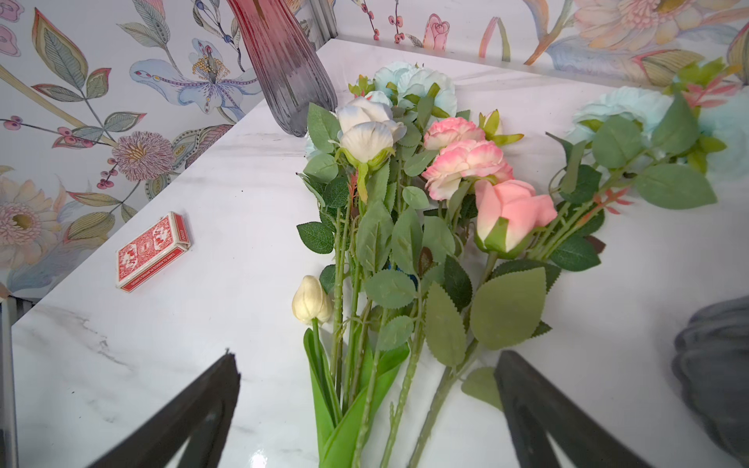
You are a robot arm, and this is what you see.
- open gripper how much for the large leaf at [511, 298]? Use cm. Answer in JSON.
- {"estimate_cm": 5.4}
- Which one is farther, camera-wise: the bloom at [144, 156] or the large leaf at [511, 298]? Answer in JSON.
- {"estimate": "bloom"}
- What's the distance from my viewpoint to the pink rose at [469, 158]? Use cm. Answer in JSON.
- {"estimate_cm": 22.1}
